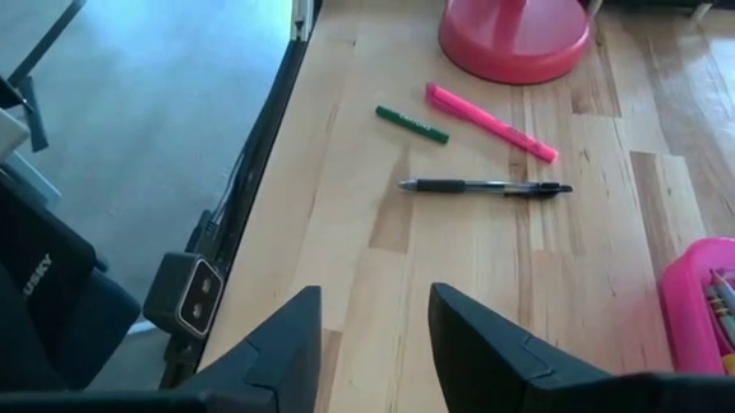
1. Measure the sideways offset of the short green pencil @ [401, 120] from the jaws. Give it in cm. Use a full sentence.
For the fingers to line up with the short green pencil @ [401, 120], the hand should shift 5.1 cm to the right.
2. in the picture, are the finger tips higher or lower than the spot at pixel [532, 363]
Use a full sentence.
In the picture, the finger tips appear higher than the spot at pixel [532, 363].
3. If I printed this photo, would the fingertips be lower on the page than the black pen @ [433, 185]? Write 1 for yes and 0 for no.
1.
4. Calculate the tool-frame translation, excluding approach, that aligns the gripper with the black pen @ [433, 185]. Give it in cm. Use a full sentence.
The in-plane displacement from the gripper axis to the black pen @ [433, 185] amounts to 7.1 cm to the right and 2.7 cm down.
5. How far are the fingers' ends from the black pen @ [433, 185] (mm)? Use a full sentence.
The gap between the jaw tips and the black pen @ [433, 185] is about 249 mm.
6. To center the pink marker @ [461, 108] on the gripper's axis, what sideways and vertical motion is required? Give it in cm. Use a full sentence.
The alignment correction needed for the pink marker @ [461, 108] in gripper coordinates is 10.7 cm to the right and 2.9 cm up.
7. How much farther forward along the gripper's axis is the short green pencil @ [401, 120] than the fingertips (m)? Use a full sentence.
For the fingertips to be even with the short green pencil @ [401, 120], the arm must advance 0.298 m.
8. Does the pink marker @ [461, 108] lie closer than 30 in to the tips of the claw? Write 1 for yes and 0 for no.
1
